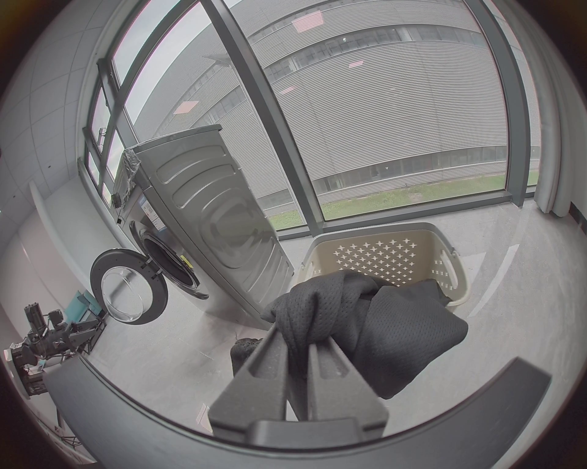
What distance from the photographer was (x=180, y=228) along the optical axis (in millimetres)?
381

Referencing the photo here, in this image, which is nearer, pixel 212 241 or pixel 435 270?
pixel 435 270

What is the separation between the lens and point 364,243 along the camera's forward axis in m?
0.460

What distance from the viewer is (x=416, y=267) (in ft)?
1.423

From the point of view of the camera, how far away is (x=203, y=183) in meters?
0.463

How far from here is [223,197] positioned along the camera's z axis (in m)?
0.534

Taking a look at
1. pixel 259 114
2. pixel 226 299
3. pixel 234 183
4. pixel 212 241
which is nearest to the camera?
pixel 212 241

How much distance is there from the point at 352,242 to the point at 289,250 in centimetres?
70.6

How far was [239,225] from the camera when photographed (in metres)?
0.587

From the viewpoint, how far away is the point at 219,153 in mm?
535

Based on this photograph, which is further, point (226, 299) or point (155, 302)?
point (155, 302)

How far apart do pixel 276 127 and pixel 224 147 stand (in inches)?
12.18

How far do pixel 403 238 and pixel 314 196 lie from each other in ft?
2.292

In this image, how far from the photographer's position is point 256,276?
0.631 metres

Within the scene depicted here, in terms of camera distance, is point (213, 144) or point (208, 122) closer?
point (213, 144)

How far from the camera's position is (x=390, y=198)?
92.0cm

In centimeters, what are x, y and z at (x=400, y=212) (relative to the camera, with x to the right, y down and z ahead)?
(67.7, -13.9, 88.8)

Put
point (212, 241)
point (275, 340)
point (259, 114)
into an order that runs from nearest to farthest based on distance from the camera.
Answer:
1. point (275, 340)
2. point (212, 241)
3. point (259, 114)

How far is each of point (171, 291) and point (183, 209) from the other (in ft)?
4.702

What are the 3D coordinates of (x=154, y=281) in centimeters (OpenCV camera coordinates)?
(-71.6, 24.3, 63.5)

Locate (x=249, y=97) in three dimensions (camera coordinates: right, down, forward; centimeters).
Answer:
(-23.6, -73.5, 66.6)

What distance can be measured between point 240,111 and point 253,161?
0.333 m

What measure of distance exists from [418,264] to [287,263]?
0.621m
